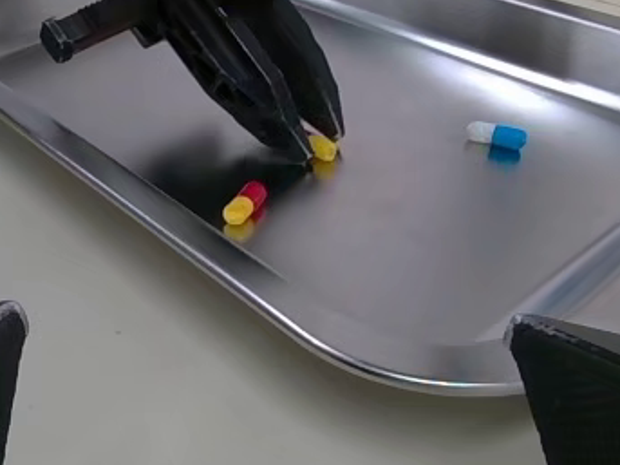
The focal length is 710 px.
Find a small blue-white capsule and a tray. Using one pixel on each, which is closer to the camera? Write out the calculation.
Small blue-white capsule: at (501, 136), depth: about 24.3 cm
Tray: at (398, 257), depth: about 20.4 cm
Compare the depths: 20.4 < 24.3
Answer: tray
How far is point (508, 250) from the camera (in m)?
0.204
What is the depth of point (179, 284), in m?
0.199
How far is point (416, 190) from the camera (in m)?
0.230
